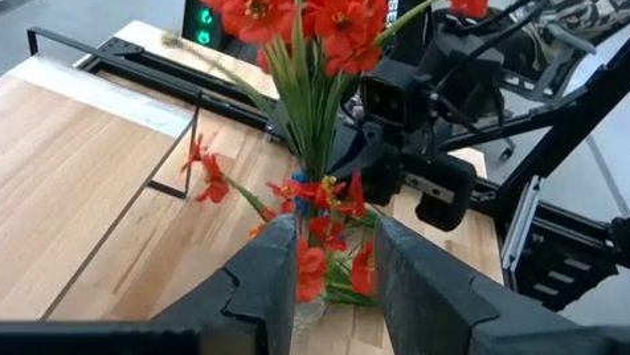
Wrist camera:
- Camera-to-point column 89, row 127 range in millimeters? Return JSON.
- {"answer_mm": 423}
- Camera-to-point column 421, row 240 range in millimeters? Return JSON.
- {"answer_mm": 91}
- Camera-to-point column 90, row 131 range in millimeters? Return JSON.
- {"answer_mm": 419}
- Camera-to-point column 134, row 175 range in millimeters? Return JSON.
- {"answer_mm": 400}
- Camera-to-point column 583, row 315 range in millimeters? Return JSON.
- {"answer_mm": 1856}
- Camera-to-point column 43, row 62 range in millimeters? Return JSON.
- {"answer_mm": 465}
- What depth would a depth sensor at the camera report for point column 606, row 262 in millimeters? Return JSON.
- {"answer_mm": 758}
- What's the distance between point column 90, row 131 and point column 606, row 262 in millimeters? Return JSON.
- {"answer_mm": 829}
